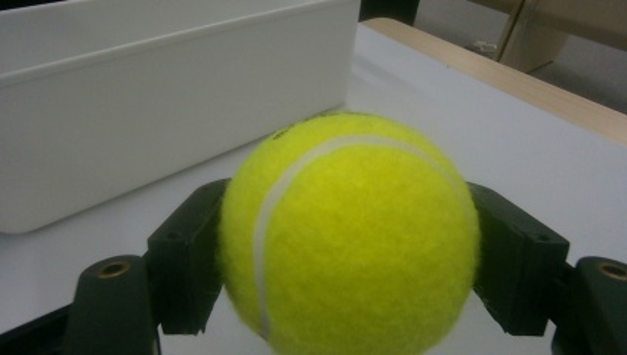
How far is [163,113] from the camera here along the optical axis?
192 millimetres

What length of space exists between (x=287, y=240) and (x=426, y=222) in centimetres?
2.8

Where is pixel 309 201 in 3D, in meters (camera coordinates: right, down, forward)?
(0.000, 0.005, 0.063)

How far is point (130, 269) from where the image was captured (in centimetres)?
6.2

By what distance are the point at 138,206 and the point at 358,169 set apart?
0.192 m

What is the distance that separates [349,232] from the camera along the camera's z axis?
0.205 ft

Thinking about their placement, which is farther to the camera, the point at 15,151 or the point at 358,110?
the point at 358,110

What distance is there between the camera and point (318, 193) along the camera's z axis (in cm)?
6.4

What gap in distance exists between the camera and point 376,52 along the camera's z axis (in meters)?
0.365

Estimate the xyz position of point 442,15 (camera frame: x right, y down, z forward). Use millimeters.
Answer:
(937, -1168, 2287)

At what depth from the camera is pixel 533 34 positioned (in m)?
1.467

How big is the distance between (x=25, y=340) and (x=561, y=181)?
0.283 meters

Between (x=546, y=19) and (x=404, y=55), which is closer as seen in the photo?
(x=404, y=55)

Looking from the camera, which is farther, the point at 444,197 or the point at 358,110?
the point at 358,110

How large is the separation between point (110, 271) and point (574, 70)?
2.280m

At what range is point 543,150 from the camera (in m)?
0.248

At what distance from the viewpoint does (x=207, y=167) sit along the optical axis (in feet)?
0.768

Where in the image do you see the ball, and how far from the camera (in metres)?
(348, 237), 0.062 metres
